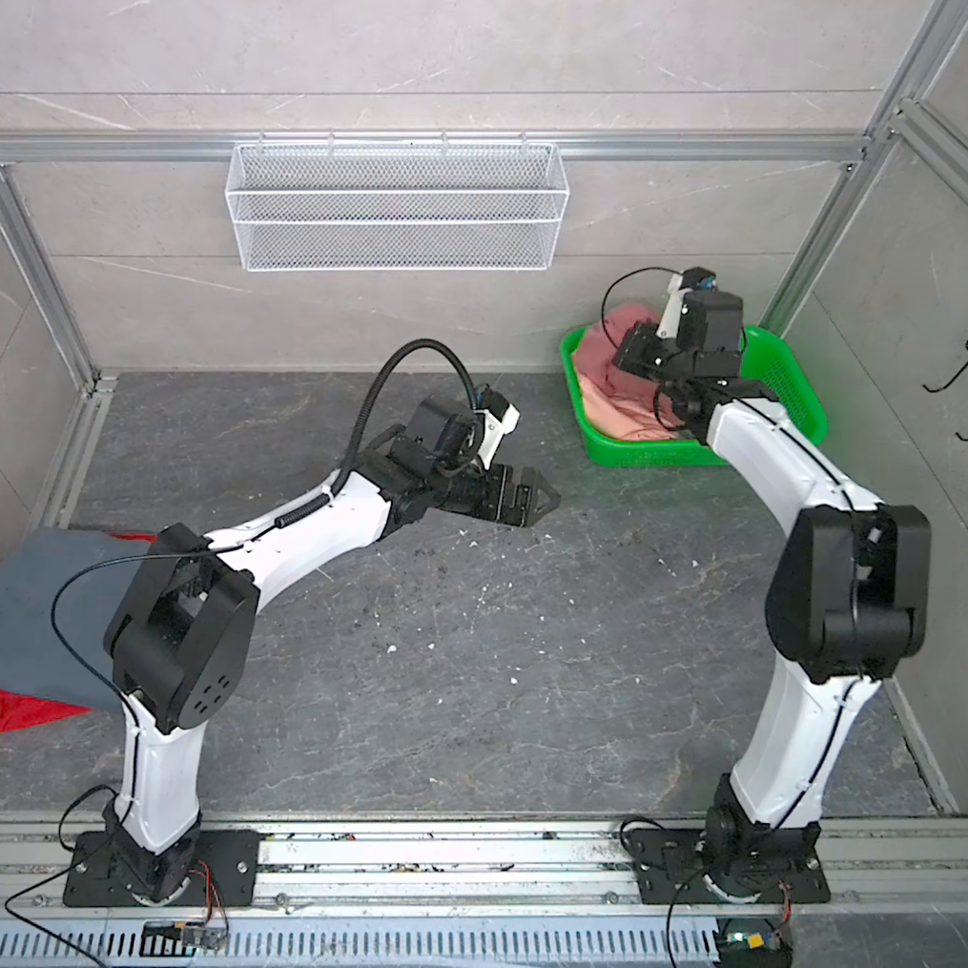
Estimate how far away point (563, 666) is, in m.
0.898
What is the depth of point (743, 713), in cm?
86.0
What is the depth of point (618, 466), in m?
1.099
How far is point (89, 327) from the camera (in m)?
1.203
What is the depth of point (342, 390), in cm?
120.7
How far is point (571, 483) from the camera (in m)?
1.089
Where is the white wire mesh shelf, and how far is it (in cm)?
(348, 216), 95.5 cm
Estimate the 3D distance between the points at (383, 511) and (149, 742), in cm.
26.7
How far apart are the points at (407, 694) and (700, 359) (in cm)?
52.9
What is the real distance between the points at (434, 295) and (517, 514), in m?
0.499
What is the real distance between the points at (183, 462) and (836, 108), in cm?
105.1
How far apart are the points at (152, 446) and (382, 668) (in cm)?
51.9
